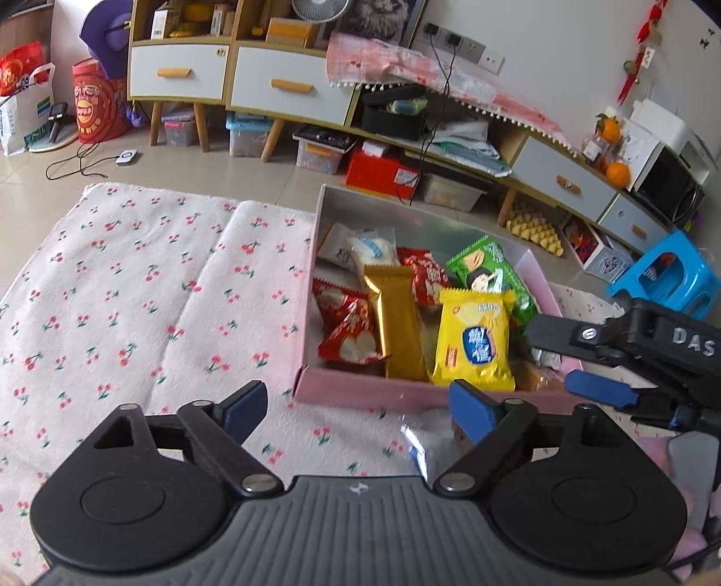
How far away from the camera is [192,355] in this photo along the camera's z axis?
20.7 cm

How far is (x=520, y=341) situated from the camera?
0.287 metres

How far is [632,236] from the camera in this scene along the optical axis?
1044 millimetres

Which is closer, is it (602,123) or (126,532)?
(126,532)

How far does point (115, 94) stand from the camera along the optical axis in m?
0.789

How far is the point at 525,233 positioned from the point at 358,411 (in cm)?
116.9

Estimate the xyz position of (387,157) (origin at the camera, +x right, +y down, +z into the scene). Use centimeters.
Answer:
(9.1, -46.0, 96.8)

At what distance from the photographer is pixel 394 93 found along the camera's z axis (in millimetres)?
786

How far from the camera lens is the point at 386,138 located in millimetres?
901

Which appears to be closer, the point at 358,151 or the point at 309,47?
the point at 309,47

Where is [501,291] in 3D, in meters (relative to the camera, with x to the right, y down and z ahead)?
(0.124, -0.013, 0.272)

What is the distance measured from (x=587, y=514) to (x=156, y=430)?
0.107 metres

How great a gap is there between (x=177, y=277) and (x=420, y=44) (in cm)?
110.7

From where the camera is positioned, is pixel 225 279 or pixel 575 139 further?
pixel 575 139

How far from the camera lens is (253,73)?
749mm

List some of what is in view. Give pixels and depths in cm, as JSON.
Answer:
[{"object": "low drawer cabinet", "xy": [288, 85], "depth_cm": 77.6}]

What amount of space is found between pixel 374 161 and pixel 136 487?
1.036 m

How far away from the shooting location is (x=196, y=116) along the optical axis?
0.860 meters
